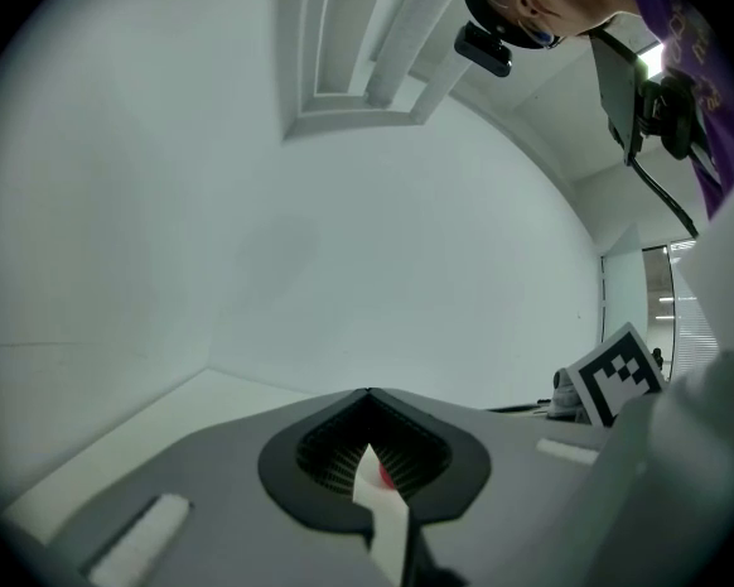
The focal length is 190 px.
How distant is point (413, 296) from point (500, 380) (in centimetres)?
60.9

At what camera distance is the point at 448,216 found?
2.340ft

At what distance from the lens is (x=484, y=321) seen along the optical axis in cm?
71.7

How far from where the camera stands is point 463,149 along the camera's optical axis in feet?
2.618

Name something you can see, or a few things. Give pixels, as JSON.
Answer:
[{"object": "apple", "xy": [385, 479]}]

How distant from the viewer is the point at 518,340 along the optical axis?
771mm

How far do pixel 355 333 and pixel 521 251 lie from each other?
0.957m

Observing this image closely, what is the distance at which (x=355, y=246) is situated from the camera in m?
0.606

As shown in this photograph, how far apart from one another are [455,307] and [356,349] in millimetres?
406

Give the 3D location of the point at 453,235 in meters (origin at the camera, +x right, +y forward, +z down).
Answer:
(0.346, 0.711, -0.236)

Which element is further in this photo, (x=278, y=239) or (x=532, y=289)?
(x=532, y=289)

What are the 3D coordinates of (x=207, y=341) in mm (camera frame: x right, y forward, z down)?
(-464, 453, 135)

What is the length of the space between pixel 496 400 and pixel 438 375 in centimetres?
39.8

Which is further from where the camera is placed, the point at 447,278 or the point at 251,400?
the point at 447,278

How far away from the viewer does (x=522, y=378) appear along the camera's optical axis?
76.8 cm

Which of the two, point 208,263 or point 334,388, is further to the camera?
point 334,388

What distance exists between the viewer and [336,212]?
0.602 meters

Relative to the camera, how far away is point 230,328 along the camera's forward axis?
49.3cm
